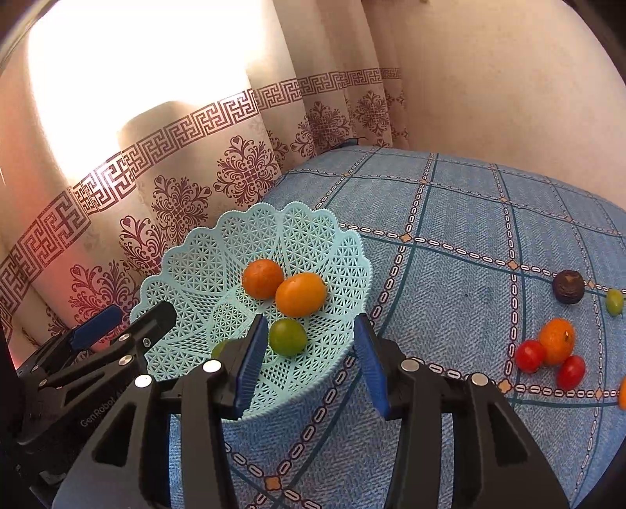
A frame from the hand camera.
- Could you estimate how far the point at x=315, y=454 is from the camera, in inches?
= 4.8
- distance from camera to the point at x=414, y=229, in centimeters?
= 25.0
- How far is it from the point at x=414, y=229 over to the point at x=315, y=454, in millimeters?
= 235
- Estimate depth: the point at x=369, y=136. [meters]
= 0.659
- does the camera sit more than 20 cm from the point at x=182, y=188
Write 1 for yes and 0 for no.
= 1
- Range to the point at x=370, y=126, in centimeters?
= 63.9
